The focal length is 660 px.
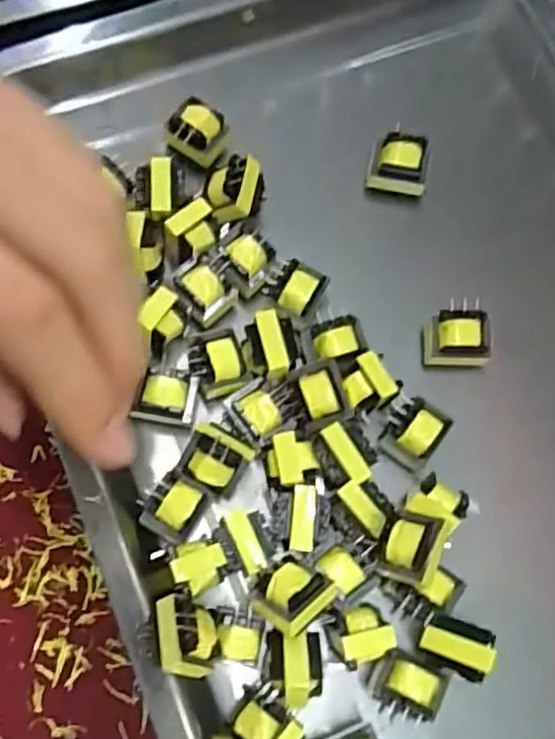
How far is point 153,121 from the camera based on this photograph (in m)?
0.319

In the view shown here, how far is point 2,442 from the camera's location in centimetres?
25.4

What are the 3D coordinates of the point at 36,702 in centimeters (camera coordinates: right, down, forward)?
(-8.9, 12.4, 21.9)

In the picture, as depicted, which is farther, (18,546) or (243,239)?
(243,239)

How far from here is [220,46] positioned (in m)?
0.320

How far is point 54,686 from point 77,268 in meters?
0.165

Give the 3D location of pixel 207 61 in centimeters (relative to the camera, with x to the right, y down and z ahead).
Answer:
(-3.4, -13.7, 32.0)

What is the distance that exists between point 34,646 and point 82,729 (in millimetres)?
36

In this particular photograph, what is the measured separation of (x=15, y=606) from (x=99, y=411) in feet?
0.408

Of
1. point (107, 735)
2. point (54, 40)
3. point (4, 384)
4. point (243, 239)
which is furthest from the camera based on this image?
point (54, 40)

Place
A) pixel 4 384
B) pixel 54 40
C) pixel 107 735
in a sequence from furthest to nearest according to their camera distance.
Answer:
pixel 54 40, pixel 107 735, pixel 4 384

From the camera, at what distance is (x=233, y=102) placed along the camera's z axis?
0.321 m

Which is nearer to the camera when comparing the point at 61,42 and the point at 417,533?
the point at 417,533

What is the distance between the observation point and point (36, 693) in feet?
0.723

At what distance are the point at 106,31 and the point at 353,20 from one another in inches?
4.48

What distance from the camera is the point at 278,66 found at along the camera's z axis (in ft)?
1.069

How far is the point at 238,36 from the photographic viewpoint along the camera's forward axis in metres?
0.320

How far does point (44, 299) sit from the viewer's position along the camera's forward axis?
138mm

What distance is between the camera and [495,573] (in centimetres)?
26.6

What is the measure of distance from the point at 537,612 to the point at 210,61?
0.278 meters

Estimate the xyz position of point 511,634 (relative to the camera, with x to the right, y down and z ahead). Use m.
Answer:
(0.091, 0.107, 0.256)

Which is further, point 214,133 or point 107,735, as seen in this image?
point 214,133

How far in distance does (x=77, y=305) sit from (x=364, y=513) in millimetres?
142
